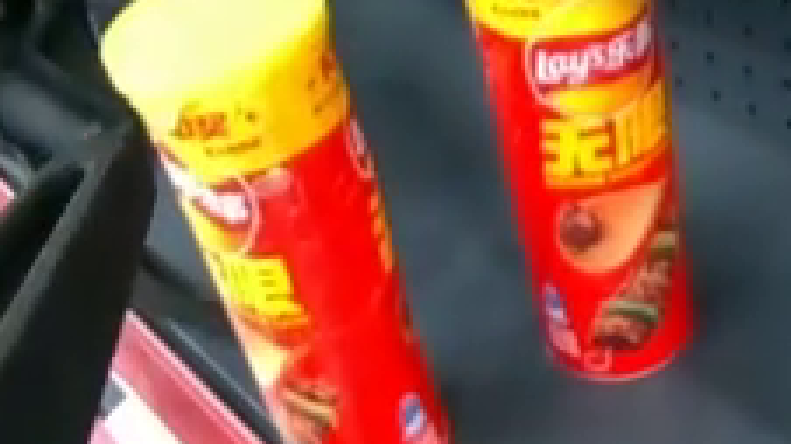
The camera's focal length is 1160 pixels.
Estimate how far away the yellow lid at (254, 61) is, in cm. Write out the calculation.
True size ≈ 5.7 cm
Edges: (130, 103), (326, 38)
Size in the image = sqrt((326 - 130)^2 + (103 - 38)^2) = 206 px
Distance = focal length * true size / size in the image = 1160 * 5.7 / 206 = 32.1 cm
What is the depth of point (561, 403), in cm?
47.6
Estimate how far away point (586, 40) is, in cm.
37.1
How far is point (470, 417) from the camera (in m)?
0.481
